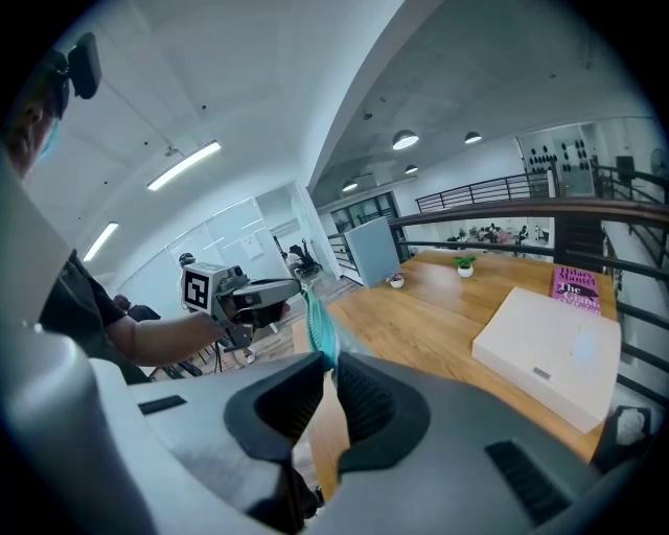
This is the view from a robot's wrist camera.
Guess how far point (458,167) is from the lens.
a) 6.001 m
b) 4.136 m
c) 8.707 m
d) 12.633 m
b
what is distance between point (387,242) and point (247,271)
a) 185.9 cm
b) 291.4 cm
b
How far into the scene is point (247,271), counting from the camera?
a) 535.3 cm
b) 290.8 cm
b
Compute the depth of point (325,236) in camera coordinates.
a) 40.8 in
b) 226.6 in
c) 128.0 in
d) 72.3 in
c
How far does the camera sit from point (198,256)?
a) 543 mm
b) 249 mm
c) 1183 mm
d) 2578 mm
d
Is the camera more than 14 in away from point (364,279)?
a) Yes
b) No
a
